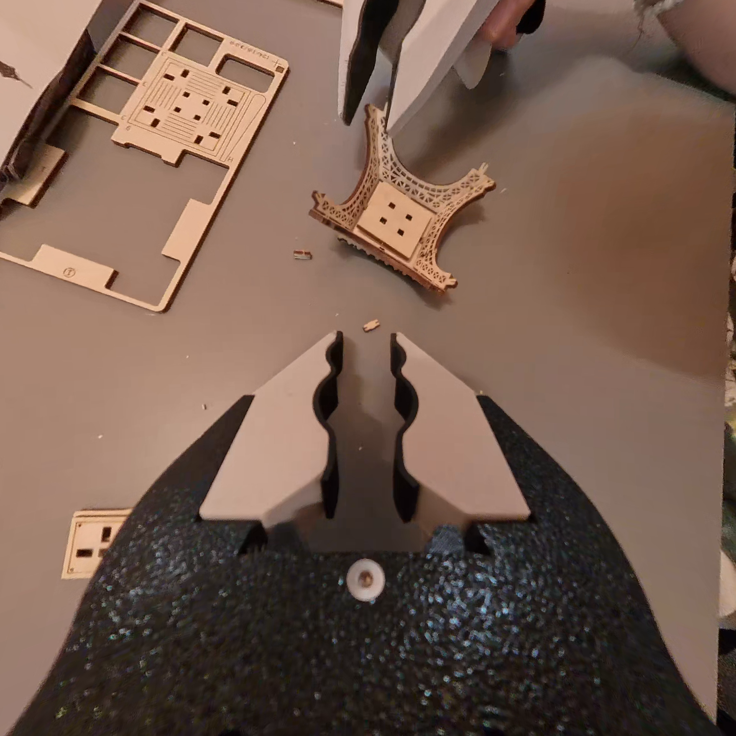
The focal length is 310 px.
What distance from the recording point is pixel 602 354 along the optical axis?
17.9cm

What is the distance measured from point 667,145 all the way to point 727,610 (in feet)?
1.087

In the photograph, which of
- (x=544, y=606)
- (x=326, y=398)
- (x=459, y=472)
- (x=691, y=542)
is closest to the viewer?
(x=544, y=606)

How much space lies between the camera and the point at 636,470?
168mm

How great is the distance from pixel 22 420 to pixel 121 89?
0.178 metres

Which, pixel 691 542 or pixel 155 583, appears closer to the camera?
pixel 155 583

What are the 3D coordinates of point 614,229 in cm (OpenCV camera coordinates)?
(15.6, -8.8, 19.6)

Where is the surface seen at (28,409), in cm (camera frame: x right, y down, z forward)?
(-14.8, 1.8, 13.5)

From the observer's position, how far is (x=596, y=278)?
0.187 metres

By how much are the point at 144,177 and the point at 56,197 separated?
41 millimetres

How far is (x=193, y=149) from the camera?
0.165 m

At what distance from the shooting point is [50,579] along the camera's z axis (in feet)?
0.411

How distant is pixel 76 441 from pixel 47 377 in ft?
0.106

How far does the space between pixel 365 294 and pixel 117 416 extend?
13.0cm

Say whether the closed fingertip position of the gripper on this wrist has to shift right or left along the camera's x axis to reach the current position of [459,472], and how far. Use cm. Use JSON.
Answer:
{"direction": "right", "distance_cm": 2.1}

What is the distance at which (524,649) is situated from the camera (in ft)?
0.141

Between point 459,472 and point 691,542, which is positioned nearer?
point 459,472

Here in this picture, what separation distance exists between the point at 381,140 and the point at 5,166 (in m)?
0.172

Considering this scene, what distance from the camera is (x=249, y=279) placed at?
15.9 centimetres

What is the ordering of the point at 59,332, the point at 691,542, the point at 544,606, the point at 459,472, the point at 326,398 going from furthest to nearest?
the point at 691,542
the point at 59,332
the point at 326,398
the point at 459,472
the point at 544,606

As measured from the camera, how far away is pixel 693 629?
6.15 inches

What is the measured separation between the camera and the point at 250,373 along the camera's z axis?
0.495ft

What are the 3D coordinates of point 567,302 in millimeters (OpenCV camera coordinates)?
(117, -39, 182)

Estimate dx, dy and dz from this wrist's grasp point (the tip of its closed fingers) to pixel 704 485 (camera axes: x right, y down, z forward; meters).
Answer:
(0.187, 0.080, 0.019)

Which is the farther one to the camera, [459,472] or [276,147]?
[276,147]

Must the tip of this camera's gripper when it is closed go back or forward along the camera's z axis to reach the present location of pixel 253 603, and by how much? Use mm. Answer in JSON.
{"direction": "back", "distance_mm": 105}

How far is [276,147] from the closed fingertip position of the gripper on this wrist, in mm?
124
